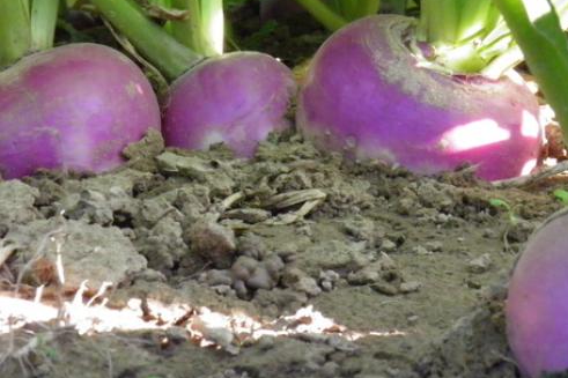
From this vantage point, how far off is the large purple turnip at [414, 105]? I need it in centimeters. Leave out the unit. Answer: 78.9
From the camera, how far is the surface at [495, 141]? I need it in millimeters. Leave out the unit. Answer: 794
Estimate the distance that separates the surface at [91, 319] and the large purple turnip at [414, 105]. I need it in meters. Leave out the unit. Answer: 0.219
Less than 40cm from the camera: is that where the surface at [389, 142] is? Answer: No.
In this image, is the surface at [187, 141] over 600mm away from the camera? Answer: Yes.
